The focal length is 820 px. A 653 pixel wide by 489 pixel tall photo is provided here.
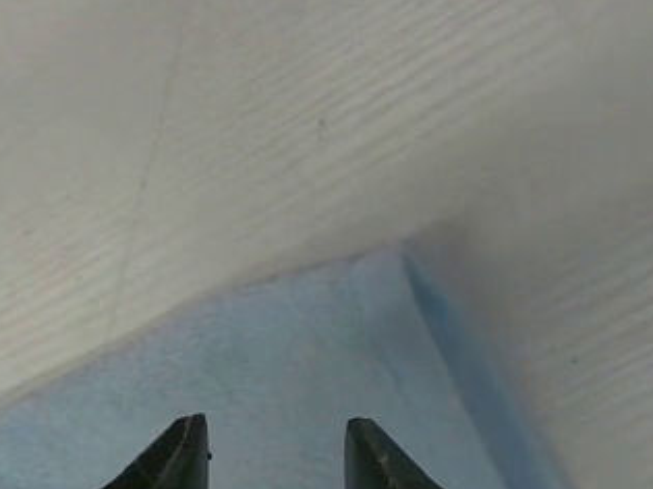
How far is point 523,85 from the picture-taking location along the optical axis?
7.41 inches

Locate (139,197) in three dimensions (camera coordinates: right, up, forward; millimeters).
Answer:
(-48, 12, 209)

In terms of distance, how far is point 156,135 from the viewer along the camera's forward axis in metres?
0.206

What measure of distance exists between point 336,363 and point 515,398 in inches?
1.75

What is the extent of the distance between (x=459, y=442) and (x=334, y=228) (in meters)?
0.062

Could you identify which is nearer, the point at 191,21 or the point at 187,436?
the point at 187,436

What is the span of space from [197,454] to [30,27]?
0.133m

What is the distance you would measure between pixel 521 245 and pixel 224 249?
0.237 feet

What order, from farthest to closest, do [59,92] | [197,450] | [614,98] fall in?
[59,92], [614,98], [197,450]

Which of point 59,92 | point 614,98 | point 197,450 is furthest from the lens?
point 59,92

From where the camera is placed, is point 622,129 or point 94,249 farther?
point 94,249

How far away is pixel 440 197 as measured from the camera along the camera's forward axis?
0.195 m

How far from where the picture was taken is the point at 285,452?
8.35 inches

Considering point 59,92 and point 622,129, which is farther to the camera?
point 59,92

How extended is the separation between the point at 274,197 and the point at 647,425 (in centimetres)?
10.5

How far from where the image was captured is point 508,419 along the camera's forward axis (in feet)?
0.653

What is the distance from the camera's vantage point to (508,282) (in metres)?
0.195

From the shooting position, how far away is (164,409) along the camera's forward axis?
21.7 cm

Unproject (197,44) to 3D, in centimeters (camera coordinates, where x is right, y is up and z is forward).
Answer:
(-3.1, 4.8, 20.1)

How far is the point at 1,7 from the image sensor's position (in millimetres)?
210

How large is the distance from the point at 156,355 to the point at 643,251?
12.3 centimetres

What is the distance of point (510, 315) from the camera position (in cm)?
19.6

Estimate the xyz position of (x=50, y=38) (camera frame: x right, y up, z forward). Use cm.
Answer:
(-7.0, 5.2, 20.8)
